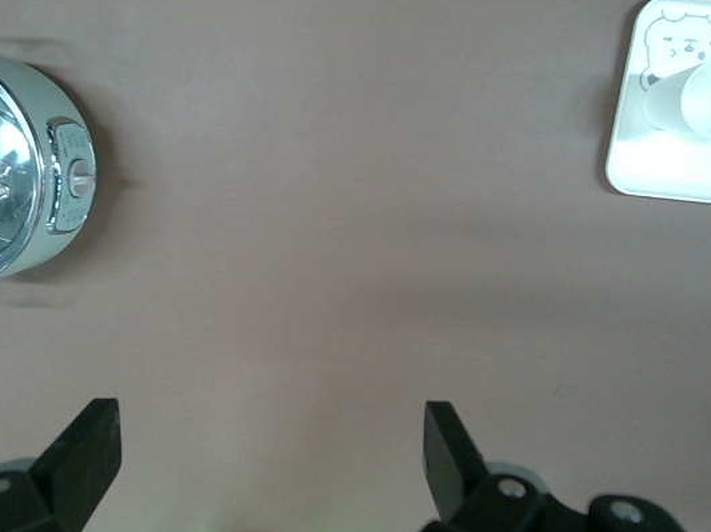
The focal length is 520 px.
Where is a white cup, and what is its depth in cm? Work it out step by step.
Location: (687, 102)
Edge pixels: (684, 71), (684, 132)
Apparent span = 132 - 71 = 61 px
Actual span ≈ 6.1 cm
Depth = focal length × actual span / apparent span = 520 × 6.1 / 61 = 52.0 cm
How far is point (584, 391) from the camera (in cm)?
65.1
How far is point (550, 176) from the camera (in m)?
0.61
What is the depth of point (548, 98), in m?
0.59
